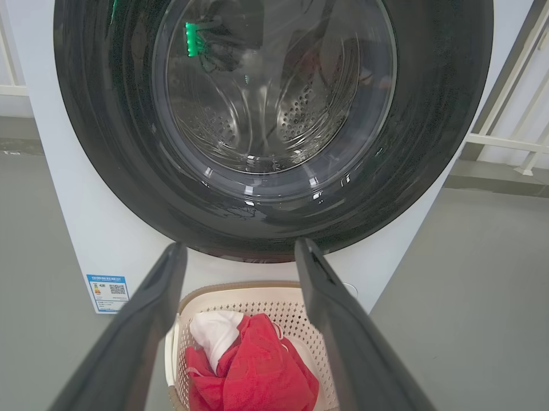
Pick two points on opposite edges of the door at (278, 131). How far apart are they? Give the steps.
Actual span ~ 46.6 cm
Endpoints: (74, 131), (467, 131)
Span in the image = 467 - 74 = 393 px
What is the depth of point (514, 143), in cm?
111.5
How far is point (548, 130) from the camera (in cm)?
107.7
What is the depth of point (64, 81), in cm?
29.0
